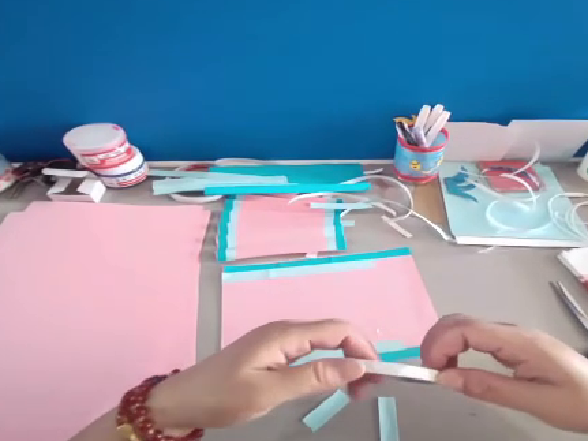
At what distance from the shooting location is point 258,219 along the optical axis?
20.82 inches

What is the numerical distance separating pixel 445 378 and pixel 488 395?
0.027 m

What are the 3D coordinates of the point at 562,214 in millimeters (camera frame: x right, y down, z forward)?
(341, -9, 512)

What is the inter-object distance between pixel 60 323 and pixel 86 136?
10.50 inches

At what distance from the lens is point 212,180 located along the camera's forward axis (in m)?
0.562

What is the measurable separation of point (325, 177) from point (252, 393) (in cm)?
38.0

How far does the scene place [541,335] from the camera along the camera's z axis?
10.61 inches

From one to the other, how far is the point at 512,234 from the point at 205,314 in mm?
363

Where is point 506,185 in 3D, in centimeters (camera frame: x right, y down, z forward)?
(28.8, -6.3, 54.7)

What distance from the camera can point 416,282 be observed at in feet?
1.541

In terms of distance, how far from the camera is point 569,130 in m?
0.517

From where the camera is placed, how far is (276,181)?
57.2 cm

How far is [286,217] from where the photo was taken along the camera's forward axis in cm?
52.7

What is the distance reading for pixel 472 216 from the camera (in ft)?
1.690

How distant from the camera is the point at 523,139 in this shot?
1.738 feet

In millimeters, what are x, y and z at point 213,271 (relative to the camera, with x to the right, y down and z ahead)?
(-86, 71, 496)
